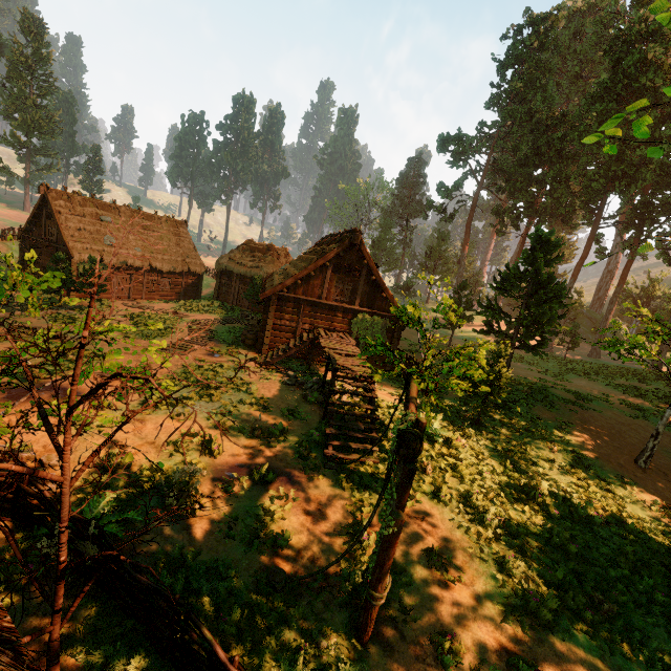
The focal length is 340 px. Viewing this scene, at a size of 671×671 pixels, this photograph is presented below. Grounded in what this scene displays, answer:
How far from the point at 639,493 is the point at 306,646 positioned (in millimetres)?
13001

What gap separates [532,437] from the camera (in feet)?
46.0

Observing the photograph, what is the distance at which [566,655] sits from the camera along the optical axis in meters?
5.83

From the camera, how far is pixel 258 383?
14477mm

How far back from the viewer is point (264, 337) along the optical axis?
63.2 ft

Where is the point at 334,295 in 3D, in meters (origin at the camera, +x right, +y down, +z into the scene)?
(-0.03, -2.41, 20.03)

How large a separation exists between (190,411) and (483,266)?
215 feet

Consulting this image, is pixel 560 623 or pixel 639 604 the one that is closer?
pixel 560 623

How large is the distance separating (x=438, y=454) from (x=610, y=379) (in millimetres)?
23437

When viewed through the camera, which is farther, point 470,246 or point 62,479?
point 470,246

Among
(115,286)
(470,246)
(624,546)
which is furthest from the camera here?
(470,246)

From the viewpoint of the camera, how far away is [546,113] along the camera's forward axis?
1433 inches

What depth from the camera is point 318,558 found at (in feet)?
22.8

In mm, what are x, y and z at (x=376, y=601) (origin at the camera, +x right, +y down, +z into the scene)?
(659, 4230, 5340)

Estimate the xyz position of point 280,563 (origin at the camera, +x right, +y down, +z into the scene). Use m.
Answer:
(-1.09, 4.53, 6.66)

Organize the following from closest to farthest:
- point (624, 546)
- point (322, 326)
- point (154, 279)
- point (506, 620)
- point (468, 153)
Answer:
point (506, 620), point (624, 546), point (322, 326), point (154, 279), point (468, 153)

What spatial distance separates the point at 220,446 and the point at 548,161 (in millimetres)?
42601

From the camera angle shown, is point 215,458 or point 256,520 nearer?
point 256,520

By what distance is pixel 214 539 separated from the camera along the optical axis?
6832 mm

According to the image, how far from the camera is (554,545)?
837 cm

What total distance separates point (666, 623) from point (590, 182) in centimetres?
3189

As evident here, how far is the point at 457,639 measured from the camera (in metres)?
5.81

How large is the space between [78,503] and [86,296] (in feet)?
84.7
